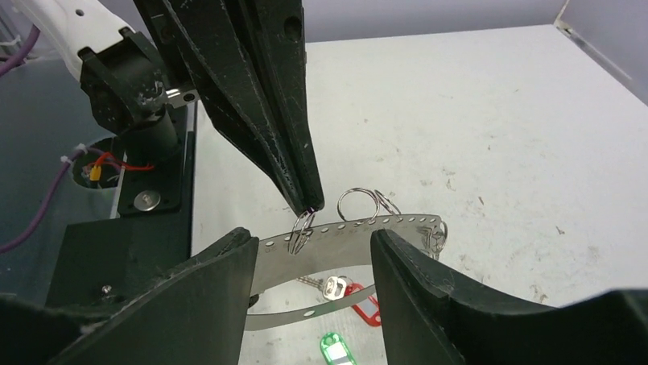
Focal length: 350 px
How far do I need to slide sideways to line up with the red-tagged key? 1.9 inches to the right
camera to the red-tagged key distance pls 13.5 inches
